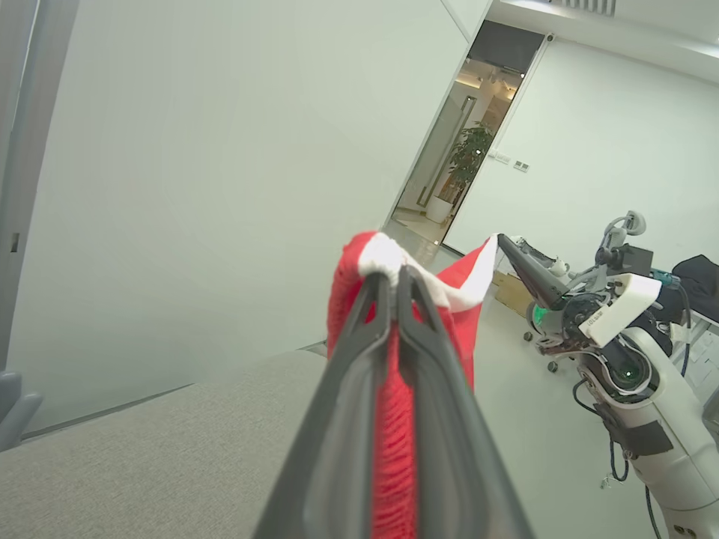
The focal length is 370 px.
Now find how far the point at (x=102, y=514) is from the point at (x=629, y=164). [cm]
roughly 404 centimetres
I'd like the distance from the camera to the point at (x=650, y=79). [cm]
Its depth is about 299 centimetres.
is the point at (x=525, y=217) further away than 670 centimetres from cam
Write 1 for yes and 0 for no.
0
Could you work out the distance between the point at (x=650, y=79) and the point at (x=525, y=217), in cm?
Straight line: 162 centimetres.
